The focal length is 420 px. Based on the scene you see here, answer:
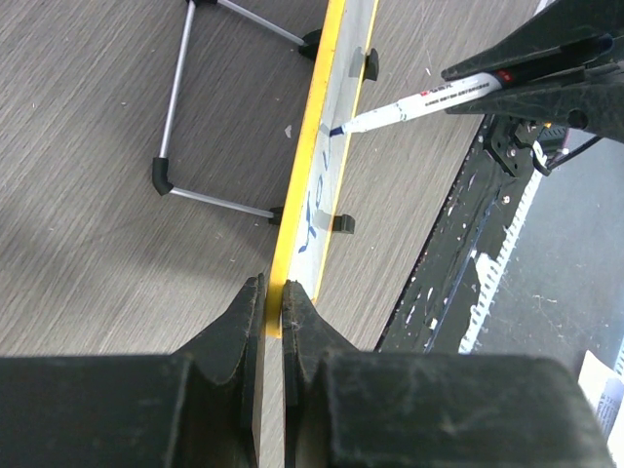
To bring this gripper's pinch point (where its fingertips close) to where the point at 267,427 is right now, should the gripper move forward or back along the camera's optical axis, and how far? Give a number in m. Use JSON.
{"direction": "back", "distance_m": 0.057}

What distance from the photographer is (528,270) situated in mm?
551

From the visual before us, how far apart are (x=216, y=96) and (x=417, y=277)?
0.267 meters

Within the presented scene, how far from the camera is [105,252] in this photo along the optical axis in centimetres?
27.3

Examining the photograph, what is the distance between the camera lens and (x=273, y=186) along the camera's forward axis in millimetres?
344

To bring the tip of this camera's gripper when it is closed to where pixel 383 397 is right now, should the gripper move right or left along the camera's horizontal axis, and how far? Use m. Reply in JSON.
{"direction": "right", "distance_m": 0.020}

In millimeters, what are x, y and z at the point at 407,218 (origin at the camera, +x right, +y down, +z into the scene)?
(95, -15, 433)

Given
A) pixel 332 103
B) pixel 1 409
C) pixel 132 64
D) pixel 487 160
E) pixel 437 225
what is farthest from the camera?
pixel 487 160

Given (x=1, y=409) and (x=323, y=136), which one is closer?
(x=1, y=409)

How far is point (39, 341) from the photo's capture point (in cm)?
25.2

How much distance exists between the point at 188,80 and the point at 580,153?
0.561 metres

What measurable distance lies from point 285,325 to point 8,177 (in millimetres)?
234

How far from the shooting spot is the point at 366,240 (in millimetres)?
403

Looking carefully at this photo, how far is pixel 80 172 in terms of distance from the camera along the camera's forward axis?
0.863 feet

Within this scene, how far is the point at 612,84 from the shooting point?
0.479 ft

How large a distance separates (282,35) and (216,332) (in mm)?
313

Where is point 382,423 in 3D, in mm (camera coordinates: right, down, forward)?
(5, 14, 32)

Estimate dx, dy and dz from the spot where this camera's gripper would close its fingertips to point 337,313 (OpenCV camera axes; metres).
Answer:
(0.038, 0.054, 0.238)

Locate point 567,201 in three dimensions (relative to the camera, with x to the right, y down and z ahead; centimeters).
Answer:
(34.7, -4.4, 60.0)

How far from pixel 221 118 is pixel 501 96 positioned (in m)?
0.198

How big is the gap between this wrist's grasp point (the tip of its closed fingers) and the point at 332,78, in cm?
7.9

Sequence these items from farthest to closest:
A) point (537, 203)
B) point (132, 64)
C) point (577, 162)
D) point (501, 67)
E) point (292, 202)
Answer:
point (577, 162) > point (537, 203) > point (132, 64) > point (501, 67) > point (292, 202)

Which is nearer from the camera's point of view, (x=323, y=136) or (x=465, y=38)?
(x=323, y=136)

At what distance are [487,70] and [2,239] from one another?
282 mm

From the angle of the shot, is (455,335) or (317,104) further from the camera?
(455,335)

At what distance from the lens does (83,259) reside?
265 millimetres

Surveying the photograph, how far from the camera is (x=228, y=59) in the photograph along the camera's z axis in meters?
0.319
